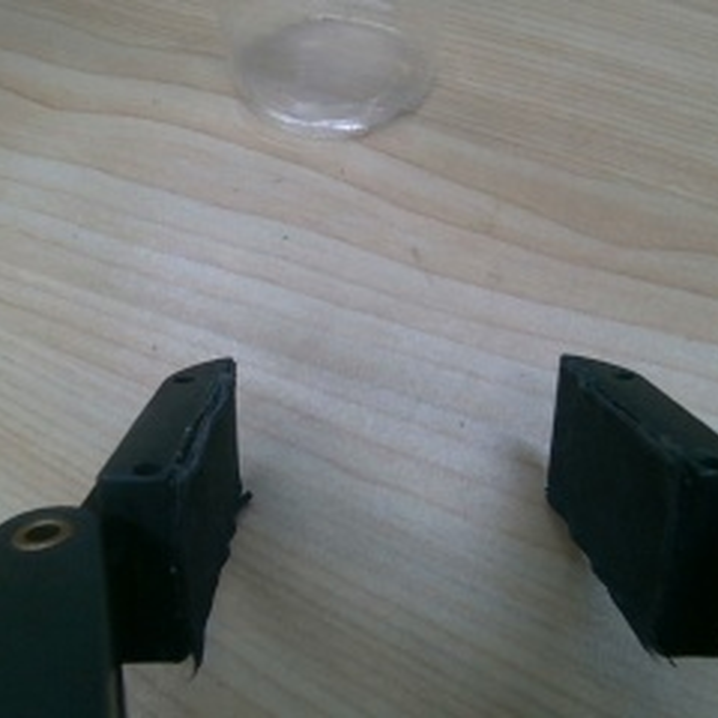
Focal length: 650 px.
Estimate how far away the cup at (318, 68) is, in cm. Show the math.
Physical size ≈ 5.0 cm
Edges: (231, 68), (432, 68)
Apparent size = 432 − 231 = 201 px
Distance = focal length × physical size ÷ apparent size = 650 × 5.0 ÷ 201 = 16.2 cm
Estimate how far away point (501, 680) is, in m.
0.095
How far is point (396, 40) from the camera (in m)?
0.167
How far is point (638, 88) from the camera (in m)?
0.159
